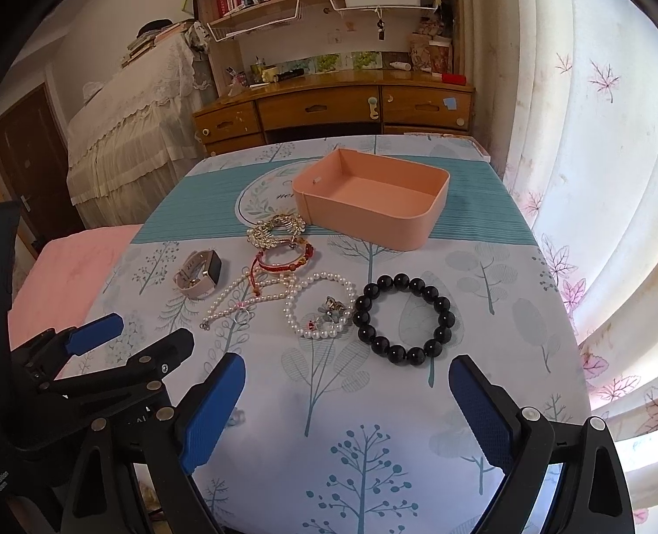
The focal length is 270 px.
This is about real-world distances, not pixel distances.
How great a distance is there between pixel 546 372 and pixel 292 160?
0.515 meters

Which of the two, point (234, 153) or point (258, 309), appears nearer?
point (258, 309)

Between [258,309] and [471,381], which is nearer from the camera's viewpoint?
[471,381]

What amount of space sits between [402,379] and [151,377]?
174 millimetres

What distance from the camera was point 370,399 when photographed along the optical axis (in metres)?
0.186

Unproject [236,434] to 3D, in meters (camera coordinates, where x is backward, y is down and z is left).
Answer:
(-0.178, 0.134, 0.078)

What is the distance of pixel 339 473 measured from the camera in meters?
0.149

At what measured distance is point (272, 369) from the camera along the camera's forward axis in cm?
21.6

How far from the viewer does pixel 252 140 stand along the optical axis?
3.478 feet

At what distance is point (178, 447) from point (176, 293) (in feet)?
0.937

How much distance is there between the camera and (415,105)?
81.1 centimetres

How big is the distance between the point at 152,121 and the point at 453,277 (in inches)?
56.09

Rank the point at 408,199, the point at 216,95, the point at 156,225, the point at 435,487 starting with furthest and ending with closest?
the point at 216,95, the point at 156,225, the point at 408,199, the point at 435,487

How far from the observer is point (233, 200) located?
1.395ft

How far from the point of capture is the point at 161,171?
1122mm

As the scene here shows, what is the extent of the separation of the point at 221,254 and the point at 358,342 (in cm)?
21.7

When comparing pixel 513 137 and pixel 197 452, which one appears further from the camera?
pixel 513 137

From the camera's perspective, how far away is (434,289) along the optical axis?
0.230 metres

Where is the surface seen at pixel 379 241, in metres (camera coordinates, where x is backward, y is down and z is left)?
(-0.291, -0.028, -0.055)

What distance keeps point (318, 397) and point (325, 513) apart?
0.310ft

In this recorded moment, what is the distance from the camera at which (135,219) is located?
4.534 feet

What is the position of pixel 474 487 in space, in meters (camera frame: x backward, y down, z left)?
(-0.120, 0.155, -0.101)

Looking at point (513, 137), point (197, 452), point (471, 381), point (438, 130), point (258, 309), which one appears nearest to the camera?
point (197, 452)
